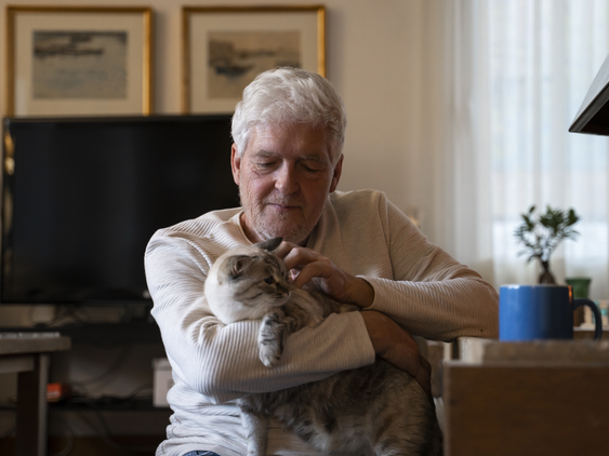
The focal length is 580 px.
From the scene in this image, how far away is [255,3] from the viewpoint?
313 centimetres

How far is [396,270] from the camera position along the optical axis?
1.29 meters

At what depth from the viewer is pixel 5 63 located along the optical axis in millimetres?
3109

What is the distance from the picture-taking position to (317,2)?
313cm

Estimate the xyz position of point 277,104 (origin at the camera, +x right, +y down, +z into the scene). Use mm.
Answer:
(-53, -245, 1152)

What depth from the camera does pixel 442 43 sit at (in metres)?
2.99

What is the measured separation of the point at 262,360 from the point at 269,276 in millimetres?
173

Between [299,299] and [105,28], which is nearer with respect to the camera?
[299,299]

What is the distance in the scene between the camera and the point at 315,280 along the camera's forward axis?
1.06 m

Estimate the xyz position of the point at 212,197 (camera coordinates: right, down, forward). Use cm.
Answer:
(-45, -15, 285)

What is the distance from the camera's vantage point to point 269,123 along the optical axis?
1.16 metres

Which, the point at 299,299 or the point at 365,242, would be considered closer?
the point at 299,299

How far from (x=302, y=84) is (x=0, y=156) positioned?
2.60 metres

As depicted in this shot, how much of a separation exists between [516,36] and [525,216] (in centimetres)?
96

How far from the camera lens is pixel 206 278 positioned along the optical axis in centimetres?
114

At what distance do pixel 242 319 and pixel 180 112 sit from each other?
2330 mm

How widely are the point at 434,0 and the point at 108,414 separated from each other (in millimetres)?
2769

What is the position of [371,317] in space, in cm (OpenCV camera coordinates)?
(12, 15, 100)

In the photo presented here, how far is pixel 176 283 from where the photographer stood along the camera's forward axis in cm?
109

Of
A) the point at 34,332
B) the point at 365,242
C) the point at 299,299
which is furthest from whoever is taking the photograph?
the point at 34,332

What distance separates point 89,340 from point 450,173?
6.39 feet

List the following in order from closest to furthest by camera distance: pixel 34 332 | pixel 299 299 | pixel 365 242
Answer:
pixel 299 299 < pixel 365 242 < pixel 34 332
